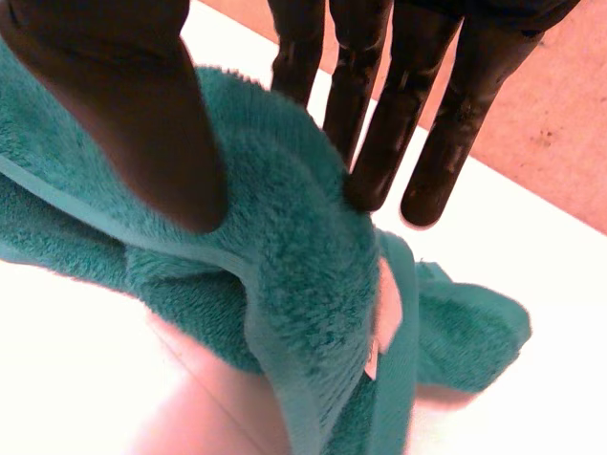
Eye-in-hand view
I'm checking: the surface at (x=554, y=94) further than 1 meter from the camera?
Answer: No
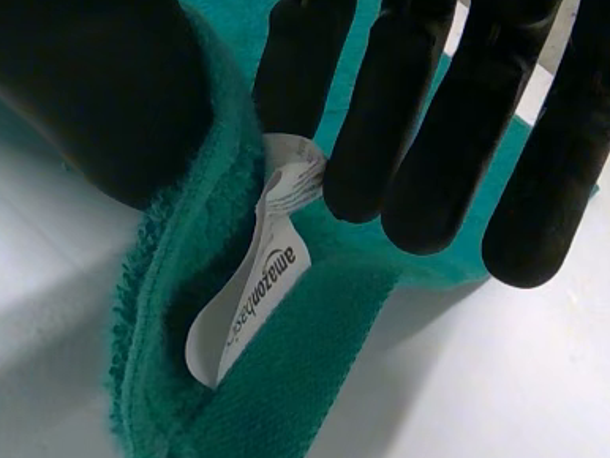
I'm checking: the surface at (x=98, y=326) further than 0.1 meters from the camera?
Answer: Yes
